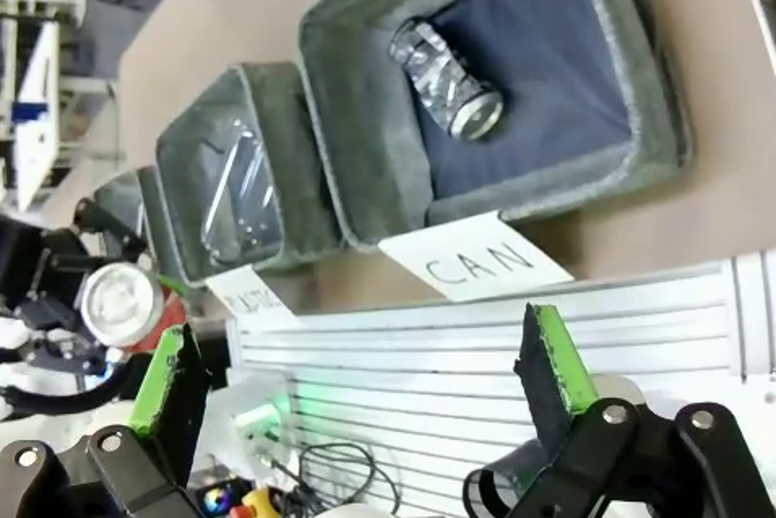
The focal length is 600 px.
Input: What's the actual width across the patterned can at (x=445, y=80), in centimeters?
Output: Approx. 5.1cm
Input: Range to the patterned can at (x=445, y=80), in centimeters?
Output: Approx. 46.4cm
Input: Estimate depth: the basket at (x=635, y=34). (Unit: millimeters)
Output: Approx. 316mm
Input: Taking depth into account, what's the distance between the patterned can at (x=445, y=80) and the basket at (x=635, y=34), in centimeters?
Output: Approx. 17.4cm
